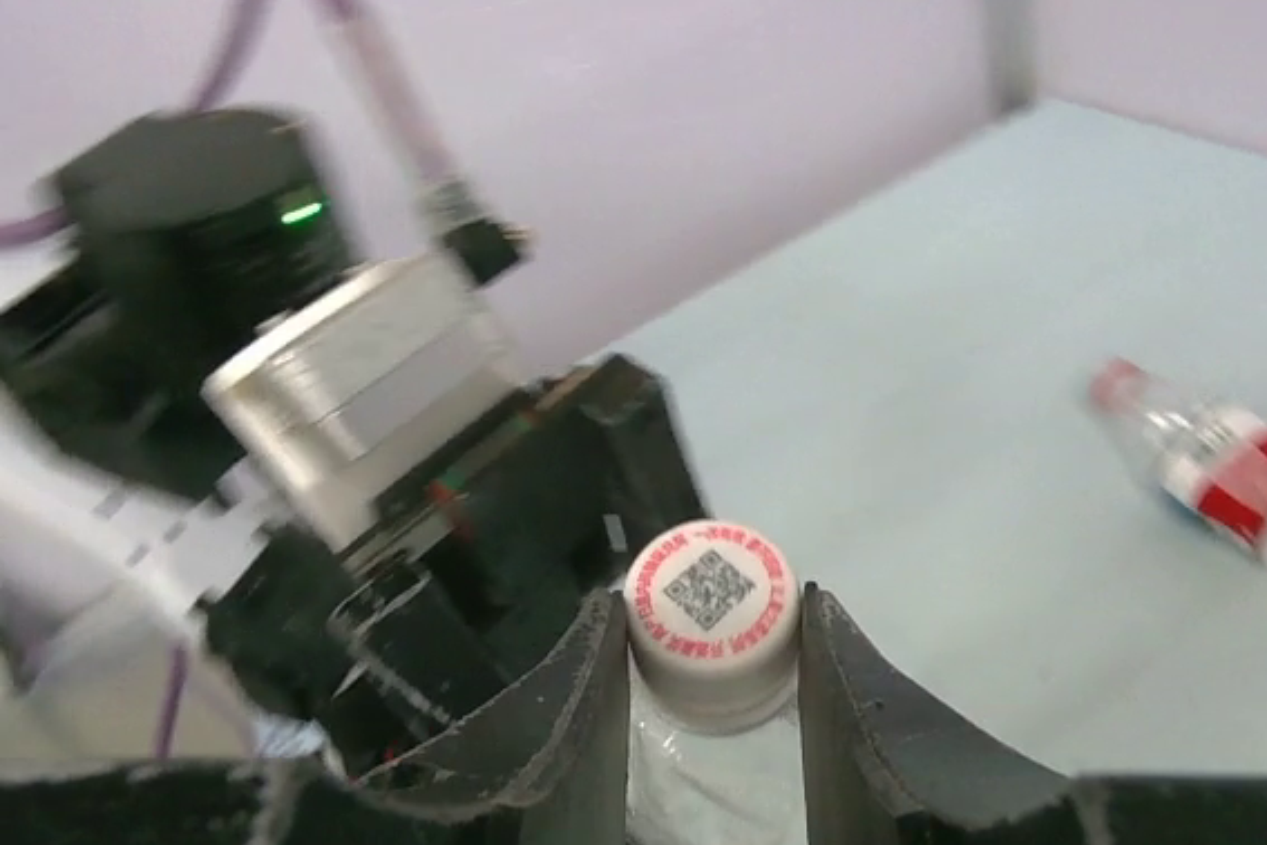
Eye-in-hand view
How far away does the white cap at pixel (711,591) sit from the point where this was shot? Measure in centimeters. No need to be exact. About 13 centimeters from the camera.
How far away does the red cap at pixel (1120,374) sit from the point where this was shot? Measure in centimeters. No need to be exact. About 52 centimeters from the camera.
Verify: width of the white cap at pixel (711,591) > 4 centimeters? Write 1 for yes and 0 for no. 0
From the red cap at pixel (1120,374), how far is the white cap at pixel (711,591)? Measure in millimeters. I'd say 461 millimeters.
